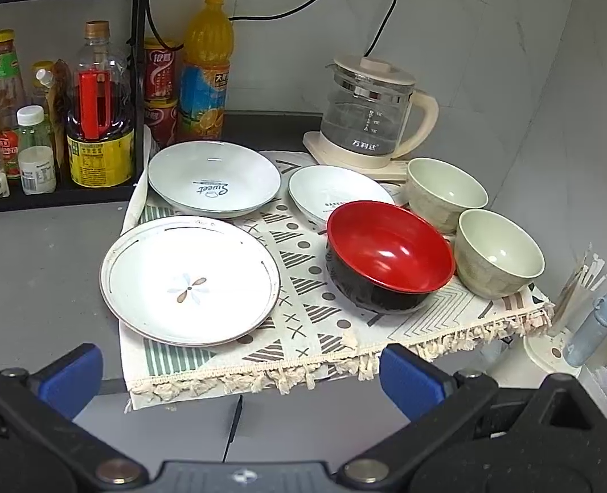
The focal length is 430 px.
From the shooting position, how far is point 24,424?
63mm

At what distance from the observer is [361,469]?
0.062 m

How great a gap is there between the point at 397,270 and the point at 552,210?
2.796ft

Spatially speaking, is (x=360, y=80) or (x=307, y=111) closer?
(x=360, y=80)

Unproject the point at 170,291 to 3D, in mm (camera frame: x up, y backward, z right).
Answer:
(-49, -447, -145)

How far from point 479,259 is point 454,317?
0.083 meters

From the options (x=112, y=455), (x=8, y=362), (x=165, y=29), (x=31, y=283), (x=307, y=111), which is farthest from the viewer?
(x=307, y=111)

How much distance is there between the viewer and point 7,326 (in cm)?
36.1

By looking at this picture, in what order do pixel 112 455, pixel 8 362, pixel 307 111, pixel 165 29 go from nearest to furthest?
pixel 112 455 → pixel 8 362 → pixel 165 29 → pixel 307 111

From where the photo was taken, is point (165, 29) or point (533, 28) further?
point (533, 28)

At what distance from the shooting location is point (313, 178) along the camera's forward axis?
669 millimetres

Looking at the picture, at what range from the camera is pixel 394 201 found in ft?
2.326

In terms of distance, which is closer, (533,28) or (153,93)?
(153,93)

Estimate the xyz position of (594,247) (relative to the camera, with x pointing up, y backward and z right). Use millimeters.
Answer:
(-2, -977, 819)

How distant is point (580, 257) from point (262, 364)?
1.044 m

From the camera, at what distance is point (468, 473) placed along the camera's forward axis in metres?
0.059

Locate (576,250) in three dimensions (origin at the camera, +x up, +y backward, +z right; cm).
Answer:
(-1.2, -103.6, 79.2)

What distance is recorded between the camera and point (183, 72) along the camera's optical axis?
61.4 cm

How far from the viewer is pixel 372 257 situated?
0.547m

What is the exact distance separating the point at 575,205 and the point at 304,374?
100.7 cm

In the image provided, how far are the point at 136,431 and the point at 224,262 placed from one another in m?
0.246

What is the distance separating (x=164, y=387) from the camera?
370mm

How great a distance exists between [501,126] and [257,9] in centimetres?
78.7
